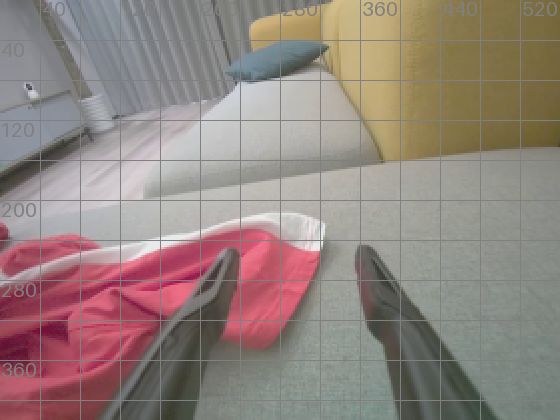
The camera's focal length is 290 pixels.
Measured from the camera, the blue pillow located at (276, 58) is 1.61 metres away.
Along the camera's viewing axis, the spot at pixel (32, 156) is 2.33 metres out.
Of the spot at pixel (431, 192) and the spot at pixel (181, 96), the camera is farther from the spot at pixel (181, 96).
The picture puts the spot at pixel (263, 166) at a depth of 0.63 metres.
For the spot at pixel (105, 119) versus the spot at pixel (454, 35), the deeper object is the spot at pixel (105, 119).
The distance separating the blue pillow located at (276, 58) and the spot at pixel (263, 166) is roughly 1.21 metres.
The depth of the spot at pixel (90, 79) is 3.55 metres.
